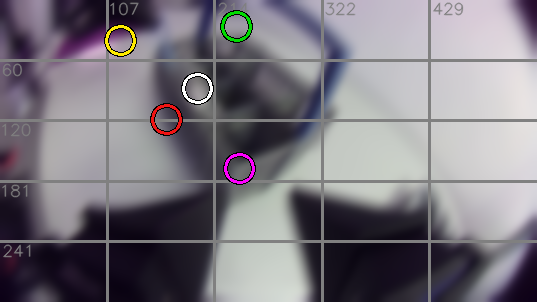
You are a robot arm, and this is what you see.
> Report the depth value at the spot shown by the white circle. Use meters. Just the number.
0.156
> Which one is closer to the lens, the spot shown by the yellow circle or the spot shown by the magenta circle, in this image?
spot shown by the magenta circle
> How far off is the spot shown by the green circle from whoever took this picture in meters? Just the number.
0.655
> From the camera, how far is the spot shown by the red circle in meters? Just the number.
0.287
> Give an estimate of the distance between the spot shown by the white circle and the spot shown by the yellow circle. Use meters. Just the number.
0.525
